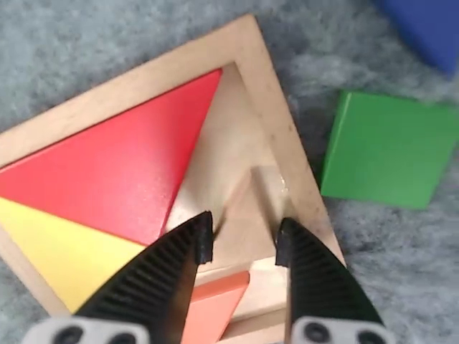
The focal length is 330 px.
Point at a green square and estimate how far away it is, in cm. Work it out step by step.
Position in the image: (391, 146)
Edges: (384, 202), (398, 98)
Size in pixels = sqrt((398 - 384)**2 + (202 - 98)**2) = 105 px
Actual size ~ 3.3 cm
Distance from the camera = focal length * actual size / size in pixels = 330 * 3.3 / 105 = 10.4 cm
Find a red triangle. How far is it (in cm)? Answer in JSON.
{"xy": [110, 178], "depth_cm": 11.1}
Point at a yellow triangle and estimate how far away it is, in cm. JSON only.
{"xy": [75, 257], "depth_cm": 12.5}
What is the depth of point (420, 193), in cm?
10.3
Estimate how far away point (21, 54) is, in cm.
10.5
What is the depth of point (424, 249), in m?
0.122
